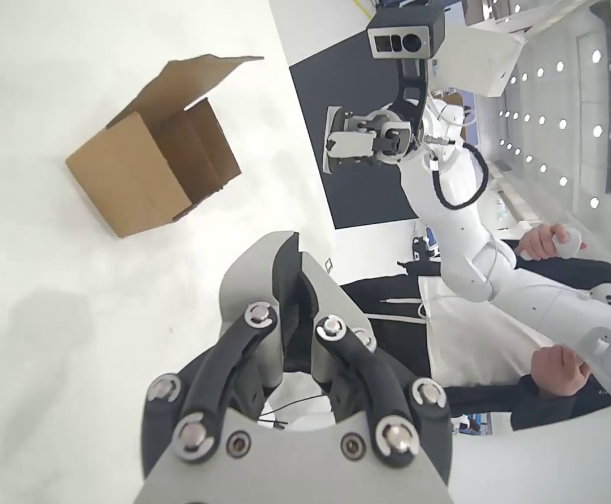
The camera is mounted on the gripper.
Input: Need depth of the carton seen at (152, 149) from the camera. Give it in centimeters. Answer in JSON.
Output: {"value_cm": 18.2}
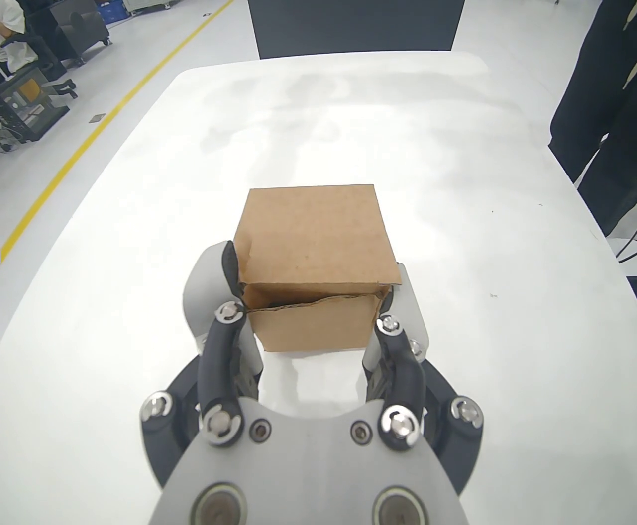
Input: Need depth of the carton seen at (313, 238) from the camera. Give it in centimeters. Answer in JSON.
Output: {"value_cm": 12.4}
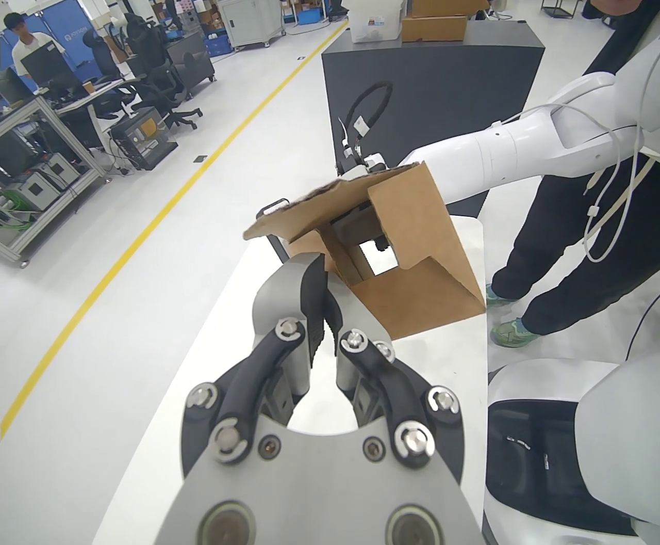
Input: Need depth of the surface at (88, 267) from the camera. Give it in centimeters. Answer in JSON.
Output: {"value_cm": 176.8}
